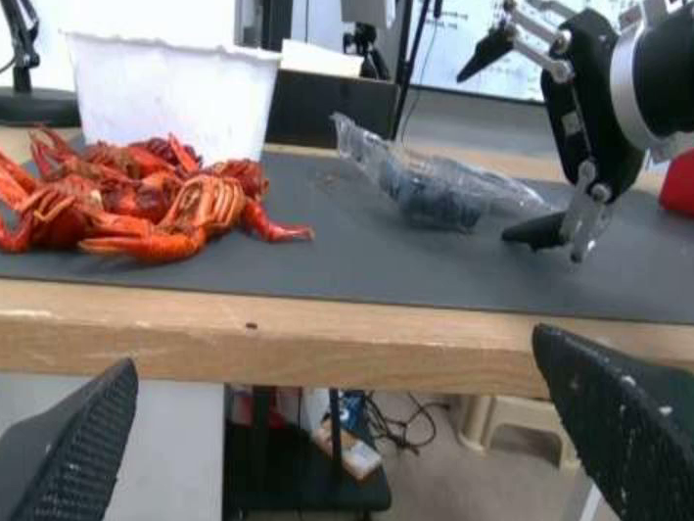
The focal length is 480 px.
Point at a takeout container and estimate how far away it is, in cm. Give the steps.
Position in the image: (144, 89)
Edges: (76, 90), (269, 108)
Span in the image = √((269 − 76)² + (108 − 90)²) = 194 px
Actual span ≈ 18.7 cm
Distance from the camera = focal length × actual span / span in the image = 480 × 18.7 / 194 = 46.3 cm
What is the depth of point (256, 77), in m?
0.46
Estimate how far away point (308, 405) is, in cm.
127.1
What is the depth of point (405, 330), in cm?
24.2
